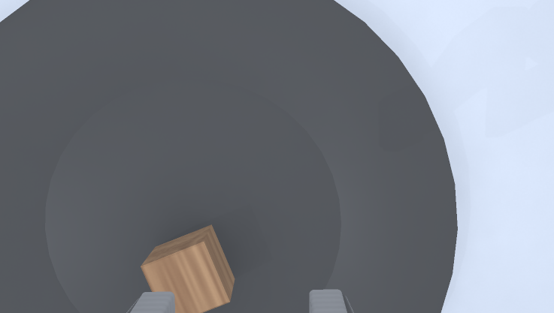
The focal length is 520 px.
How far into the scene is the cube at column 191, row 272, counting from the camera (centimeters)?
22.0 cm.
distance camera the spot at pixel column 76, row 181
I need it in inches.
9.6 in.
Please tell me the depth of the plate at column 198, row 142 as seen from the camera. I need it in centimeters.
24.2 cm.
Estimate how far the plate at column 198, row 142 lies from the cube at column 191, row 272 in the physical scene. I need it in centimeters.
6.0 cm.
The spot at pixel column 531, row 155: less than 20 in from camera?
Yep.
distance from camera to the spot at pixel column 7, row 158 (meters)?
0.236 m.
